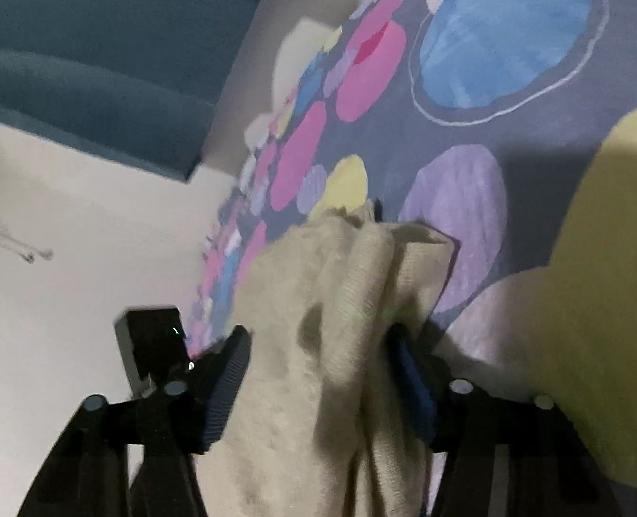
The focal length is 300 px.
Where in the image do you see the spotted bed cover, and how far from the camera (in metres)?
(487, 149), 0.103 metres

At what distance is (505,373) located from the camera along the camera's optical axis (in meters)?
0.07

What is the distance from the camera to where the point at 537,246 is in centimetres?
7.4

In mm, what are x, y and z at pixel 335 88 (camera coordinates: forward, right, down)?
(309, 21, -202)

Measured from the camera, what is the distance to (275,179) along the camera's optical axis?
421mm

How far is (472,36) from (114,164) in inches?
44.47

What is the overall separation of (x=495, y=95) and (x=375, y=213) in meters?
0.10

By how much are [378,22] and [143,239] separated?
4.228ft

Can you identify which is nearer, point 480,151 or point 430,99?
point 480,151

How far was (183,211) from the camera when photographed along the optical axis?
42.90 inches

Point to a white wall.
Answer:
[57,259]

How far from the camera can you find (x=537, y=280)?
0.07 metres

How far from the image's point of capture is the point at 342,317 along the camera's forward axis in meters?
0.11

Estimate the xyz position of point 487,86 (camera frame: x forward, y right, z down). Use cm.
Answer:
(10.7, 8.2, -8.3)

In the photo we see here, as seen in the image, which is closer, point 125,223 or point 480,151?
point 480,151

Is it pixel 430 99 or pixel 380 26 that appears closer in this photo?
pixel 430 99

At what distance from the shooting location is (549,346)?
61mm

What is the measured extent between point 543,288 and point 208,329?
2.076 feet

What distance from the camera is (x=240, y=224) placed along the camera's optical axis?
0.58 m
